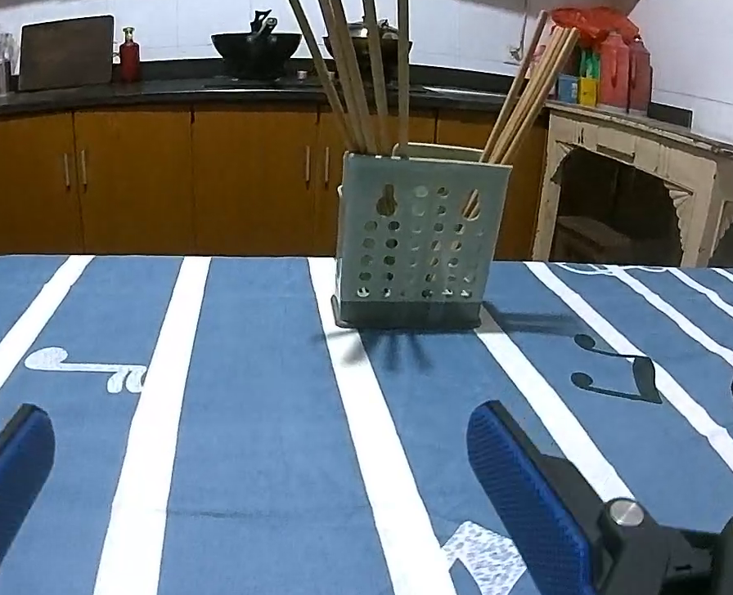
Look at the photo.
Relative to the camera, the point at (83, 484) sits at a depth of 22.5 centimeters.
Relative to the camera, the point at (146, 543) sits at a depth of 20.3 centimeters.
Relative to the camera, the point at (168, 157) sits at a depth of 141.4 centimeters.
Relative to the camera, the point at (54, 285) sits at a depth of 42.4 centimeters.
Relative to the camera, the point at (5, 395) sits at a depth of 27.1 centimeters.
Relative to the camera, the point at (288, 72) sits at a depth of 174.7 centimeters.
